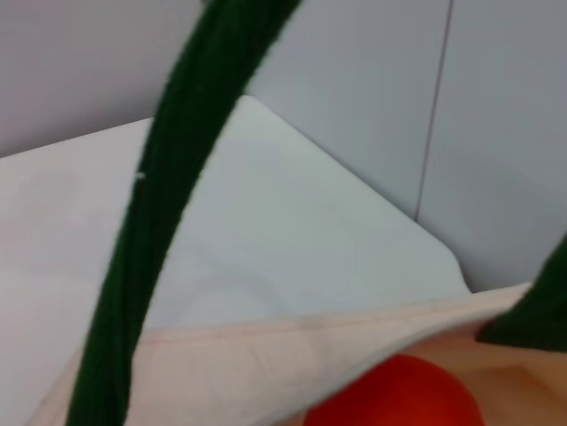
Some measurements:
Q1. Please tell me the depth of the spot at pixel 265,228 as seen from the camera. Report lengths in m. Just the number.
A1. 0.509

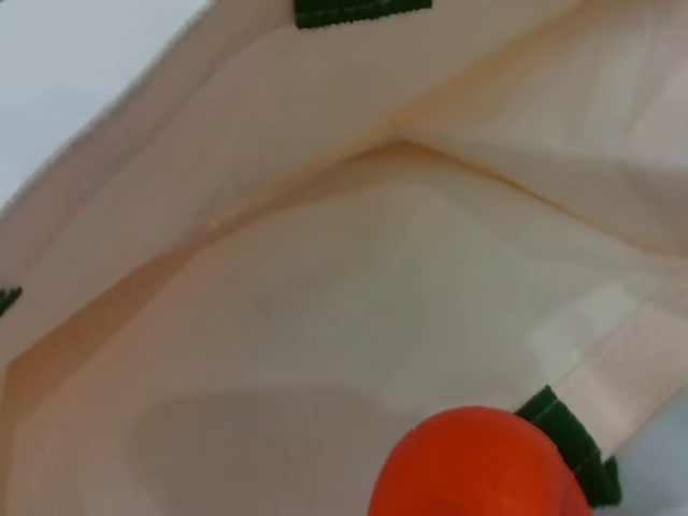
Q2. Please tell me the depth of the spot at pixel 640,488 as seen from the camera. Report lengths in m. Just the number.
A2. 0.256

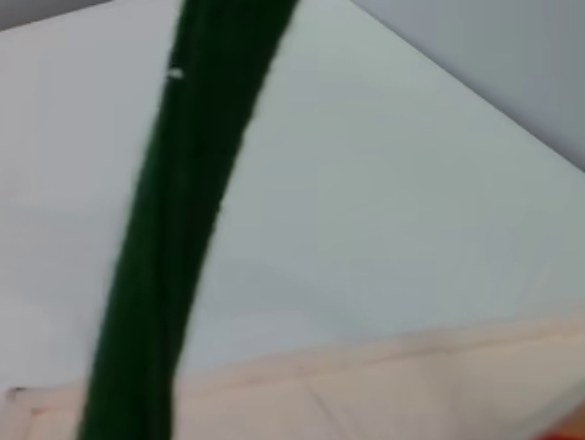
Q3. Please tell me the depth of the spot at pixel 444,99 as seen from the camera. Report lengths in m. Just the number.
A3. 0.591

